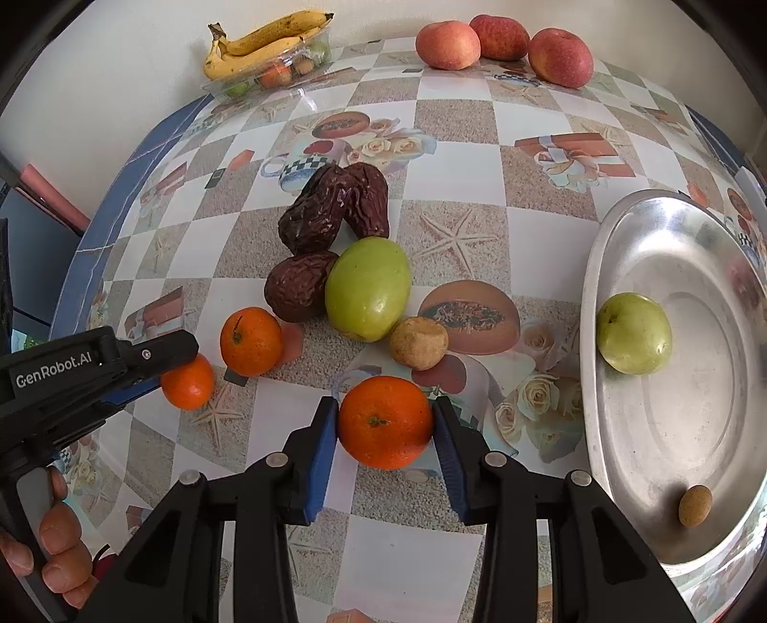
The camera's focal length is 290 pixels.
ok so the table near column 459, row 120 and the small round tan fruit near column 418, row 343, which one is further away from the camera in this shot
My answer is the table.

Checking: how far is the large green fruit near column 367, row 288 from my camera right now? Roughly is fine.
The large green fruit near column 367, row 288 sits about 0.12 m away.

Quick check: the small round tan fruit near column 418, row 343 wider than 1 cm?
yes

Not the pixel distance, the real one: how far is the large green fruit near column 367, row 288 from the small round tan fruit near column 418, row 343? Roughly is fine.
Approximately 0.03 m.

